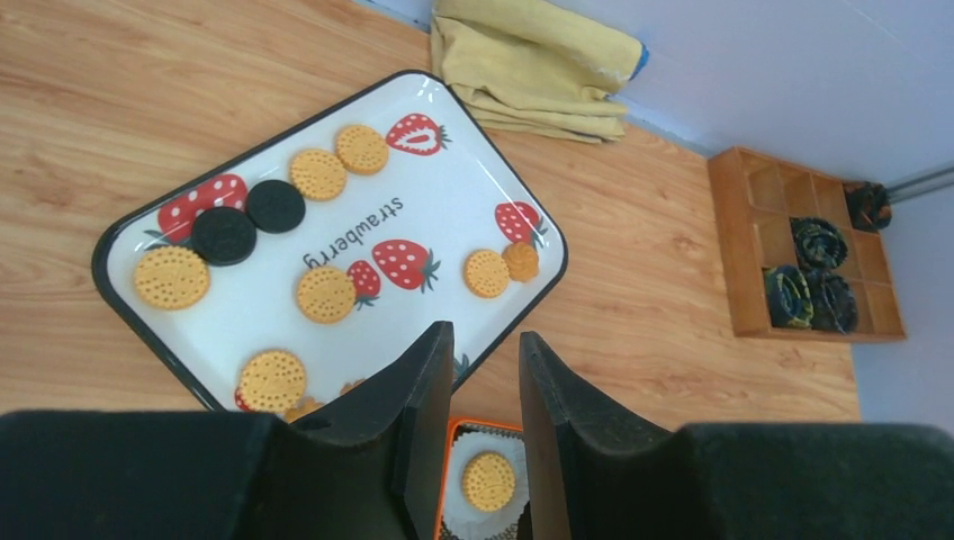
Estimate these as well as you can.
<question>How deep is the white strawberry-print tray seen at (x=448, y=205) relative to the fingertips, in the gripper's pointing direction? Give it in inches. Tell me briefly.</question>
<answer>About 11.1 inches along the axis.</answer>
<question>Looking at the gripper, is the white strawberry-print tray off to its left or its right? Tell me briefly.</question>
<answer>The answer is left.</answer>
